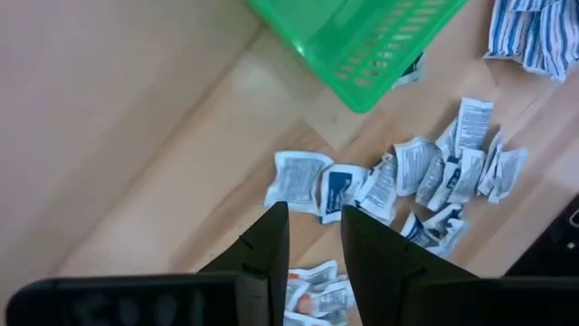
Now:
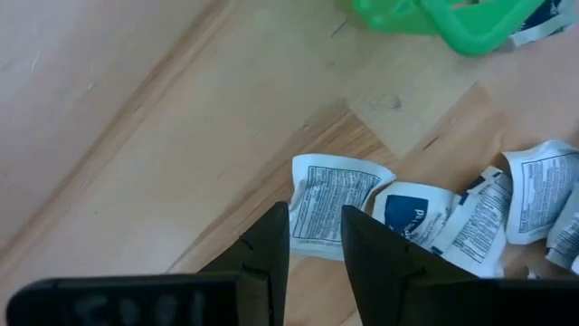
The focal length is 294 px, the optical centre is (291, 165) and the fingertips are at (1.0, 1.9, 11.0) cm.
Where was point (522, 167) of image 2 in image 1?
[402, 152]
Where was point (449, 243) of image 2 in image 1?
[363, 197]
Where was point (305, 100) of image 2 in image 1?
[282, 120]
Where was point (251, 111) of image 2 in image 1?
[250, 128]
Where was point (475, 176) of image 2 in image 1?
[378, 158]
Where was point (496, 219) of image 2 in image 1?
[390, 182]
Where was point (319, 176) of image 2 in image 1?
[291, 163]
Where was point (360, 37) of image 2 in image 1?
[313, 82]
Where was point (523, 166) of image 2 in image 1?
[402, 151]
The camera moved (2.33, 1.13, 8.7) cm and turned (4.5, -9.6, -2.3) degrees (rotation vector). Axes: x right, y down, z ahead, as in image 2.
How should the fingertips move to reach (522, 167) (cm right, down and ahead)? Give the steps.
In image 1: (402, 152)
Lens distortion: small
Without the rotation = (402, 152) rotated by (-4.5, 9.6, 2.3) degrees = (463, 181)
Parallax in x = 463 − 522 = -59 px
Pixels from centre = 463 − 291 = 172 px
Depth = (focal length × move right − pixels from centre × move ahead) / parallax = (294 × 2.33 − 172 × 8.7) / (-59) = (685.02 − 1496.4) / (-59) = -811.38 / (-59) = 13.8 cm
Right of the camera ≈ 11.0 cm
Down from the camera ≈ 0.1 cm
From the fingertips = (right, down, depth) − fingertips = (11.0, 0.1, 13.8) − (1.0, 1.9, 11.0) = (10.0, -1.8, 2.8) cm
Between the fingers? no
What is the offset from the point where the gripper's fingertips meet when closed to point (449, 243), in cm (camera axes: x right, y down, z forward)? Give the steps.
In image 1: (363, 197)
Lens distortion: small
Without the rotation = (363, 197) rotated by (-4.5, 9.6, 2.3) degrees = (417, 227)
Parallax in x = 417 − 449 = -32 px
Pixels from centre = 417 − 291 = 126 px
Depth = (focal length × move right − pixels from centre × move ahead) / parallax = (294 × 2.33 − 126 × 8.7) / (-32) = (685.02 − 1096.2) / (-32) = -411.18 / (-32) = 12.8 cm
Right of the camera = (x − centre x) × depth / focal length = (449 − 291) × 12.8 / 294 = 6.9 cm
Down from the camera = (y − centre y) × depth / focal length = (243 − 165) × 12.8 / 294 = 3.4 cm
From the fingertips = (right, down, depth) − fingertips = (6.9, 3.4, 12.8) − (1.0, 1.9, 11.0) = (5.9, 1.5, 1.8) cm
Between the fingers? no
